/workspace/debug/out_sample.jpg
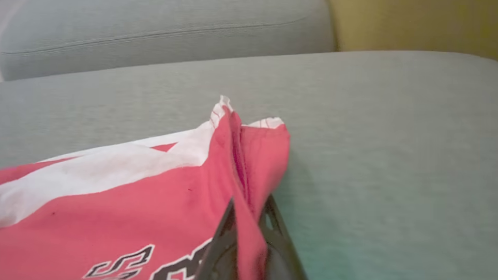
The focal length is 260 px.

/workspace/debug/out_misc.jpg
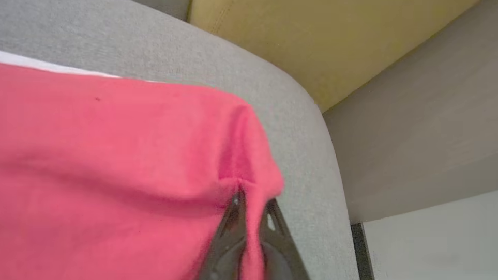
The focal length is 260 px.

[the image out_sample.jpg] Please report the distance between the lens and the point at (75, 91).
~25.6 centimeters
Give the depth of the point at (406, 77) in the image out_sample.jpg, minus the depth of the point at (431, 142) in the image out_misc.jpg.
-11.9 centimeters
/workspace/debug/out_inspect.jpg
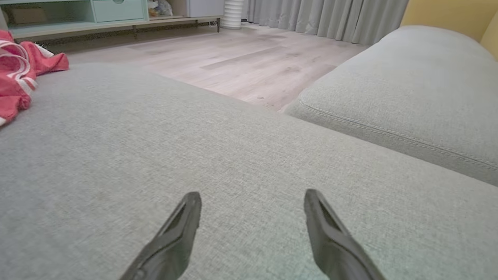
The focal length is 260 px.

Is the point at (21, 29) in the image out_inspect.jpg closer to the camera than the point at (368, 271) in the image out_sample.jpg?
No
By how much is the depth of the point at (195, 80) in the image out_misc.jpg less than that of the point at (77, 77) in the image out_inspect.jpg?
11.8 centimeters
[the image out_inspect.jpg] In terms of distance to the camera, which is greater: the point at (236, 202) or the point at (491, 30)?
The point at (491, 30)
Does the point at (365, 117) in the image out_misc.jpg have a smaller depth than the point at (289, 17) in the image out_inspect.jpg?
Yes
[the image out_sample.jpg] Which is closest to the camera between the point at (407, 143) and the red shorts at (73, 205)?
The red shorts at (73, 205)
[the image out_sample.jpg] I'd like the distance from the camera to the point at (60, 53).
~40.2 centimeters
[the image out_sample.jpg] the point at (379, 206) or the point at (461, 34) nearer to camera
The point at (379, 206)
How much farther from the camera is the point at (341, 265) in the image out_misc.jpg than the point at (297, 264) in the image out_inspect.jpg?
9.8 centimeters
